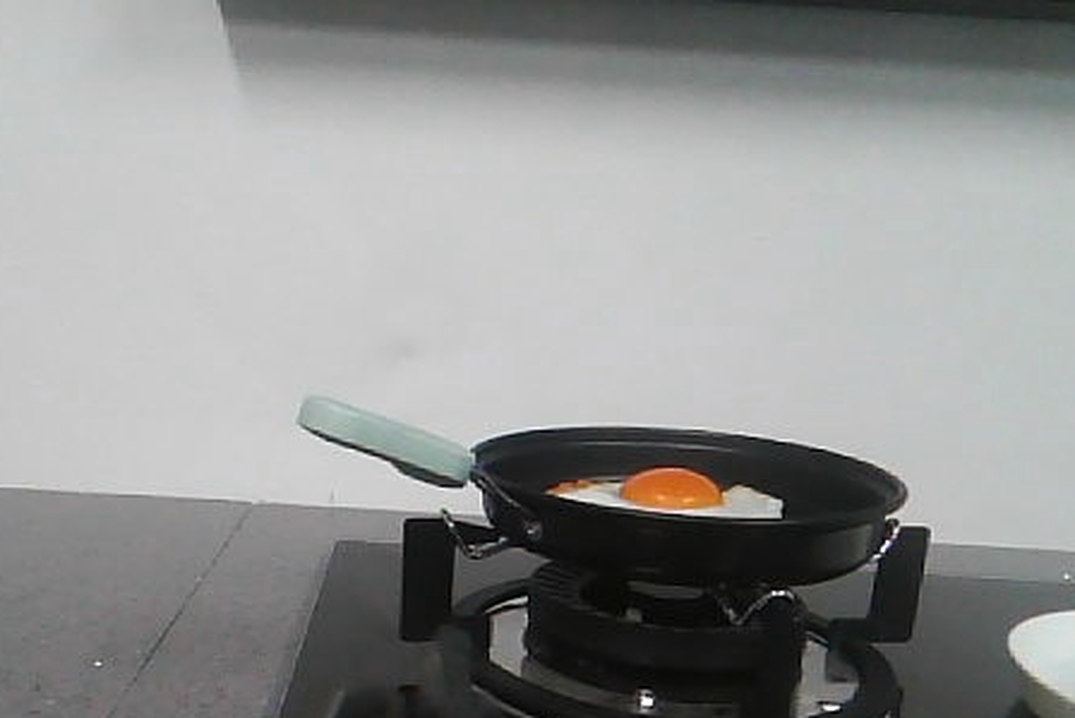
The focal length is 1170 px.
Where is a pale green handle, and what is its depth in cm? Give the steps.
Location: (382, 435)
Edges: (300, 407), (472, 476)
Size in pixels = √((472 − 300)² + (476 − 407)²) = 185 px
Physical size ≈ 6.3 cm
Distance from the camera = focal length × physical size ÷ size in pixels = 1170 × 6.3 ÷ 185 = 39.8 cm
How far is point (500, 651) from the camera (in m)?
0.456
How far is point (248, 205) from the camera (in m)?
0.705
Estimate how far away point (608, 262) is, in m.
0.713
